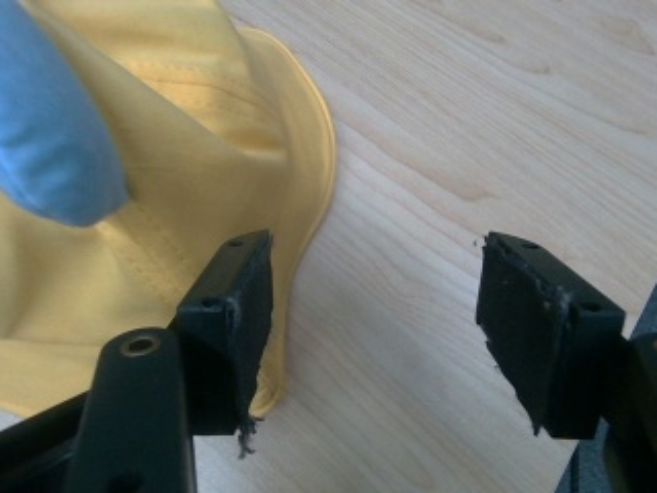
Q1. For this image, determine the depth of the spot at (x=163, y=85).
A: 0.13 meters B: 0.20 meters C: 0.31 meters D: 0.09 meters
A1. A

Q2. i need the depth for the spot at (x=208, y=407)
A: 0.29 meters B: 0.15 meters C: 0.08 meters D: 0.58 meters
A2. C

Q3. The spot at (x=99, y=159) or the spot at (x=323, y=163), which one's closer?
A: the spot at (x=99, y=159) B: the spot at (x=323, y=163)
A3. A

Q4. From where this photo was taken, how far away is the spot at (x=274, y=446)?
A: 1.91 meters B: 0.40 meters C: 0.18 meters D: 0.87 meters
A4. C

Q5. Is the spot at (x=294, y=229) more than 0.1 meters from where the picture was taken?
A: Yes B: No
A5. A

